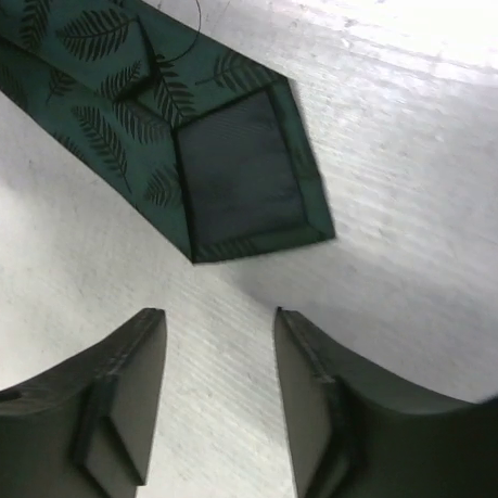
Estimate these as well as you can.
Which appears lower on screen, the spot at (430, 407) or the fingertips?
the spot at (430, 407)
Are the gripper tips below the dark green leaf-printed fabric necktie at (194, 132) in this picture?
yes
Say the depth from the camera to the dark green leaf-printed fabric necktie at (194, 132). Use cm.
16.2 centimeters
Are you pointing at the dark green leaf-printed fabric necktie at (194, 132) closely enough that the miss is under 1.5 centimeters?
no
